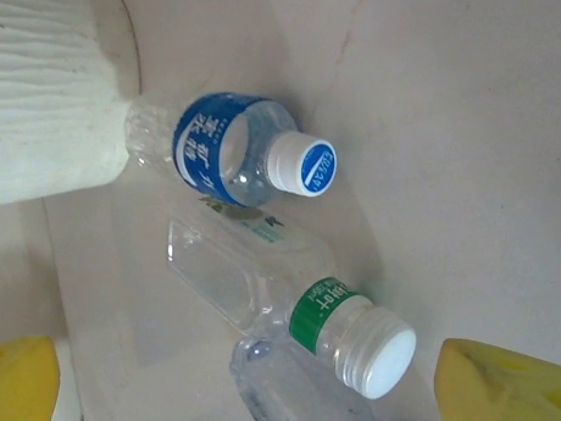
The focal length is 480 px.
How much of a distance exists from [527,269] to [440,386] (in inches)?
5.10

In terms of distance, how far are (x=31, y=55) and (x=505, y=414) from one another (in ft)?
1.26

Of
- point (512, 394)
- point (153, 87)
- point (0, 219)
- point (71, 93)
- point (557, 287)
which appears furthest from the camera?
point (0, 219)

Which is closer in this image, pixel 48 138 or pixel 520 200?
pixel 520 200

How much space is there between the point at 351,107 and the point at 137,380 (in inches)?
16.35

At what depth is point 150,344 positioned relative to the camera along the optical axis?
1.602 feet

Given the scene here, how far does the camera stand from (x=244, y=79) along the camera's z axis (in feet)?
1.04

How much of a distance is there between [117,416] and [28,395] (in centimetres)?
58.3

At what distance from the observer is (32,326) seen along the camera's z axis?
2.368ft

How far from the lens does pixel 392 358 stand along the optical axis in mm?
223

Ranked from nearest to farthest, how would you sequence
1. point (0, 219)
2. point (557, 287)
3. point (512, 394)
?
point (512, 394), point (557, 287), point (0, 219)

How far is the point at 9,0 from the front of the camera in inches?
13.48

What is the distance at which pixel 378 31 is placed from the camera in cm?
23.8

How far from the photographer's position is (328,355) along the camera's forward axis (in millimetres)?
232

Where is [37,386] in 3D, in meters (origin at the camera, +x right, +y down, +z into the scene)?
(-0.044, 0.032, 0.084)

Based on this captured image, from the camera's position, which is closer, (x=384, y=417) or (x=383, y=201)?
(x=383, y=201)

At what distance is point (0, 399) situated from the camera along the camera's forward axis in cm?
7.2

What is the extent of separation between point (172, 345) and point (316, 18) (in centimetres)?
32.3

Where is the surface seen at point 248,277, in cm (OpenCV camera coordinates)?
(-1.8, 3.5, 25.5)

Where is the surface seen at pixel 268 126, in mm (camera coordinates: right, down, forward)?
(-6, -45, 253)

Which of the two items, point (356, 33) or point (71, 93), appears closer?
point (356, 33)

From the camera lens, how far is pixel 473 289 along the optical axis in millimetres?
225

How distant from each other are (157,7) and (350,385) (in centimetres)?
32.3
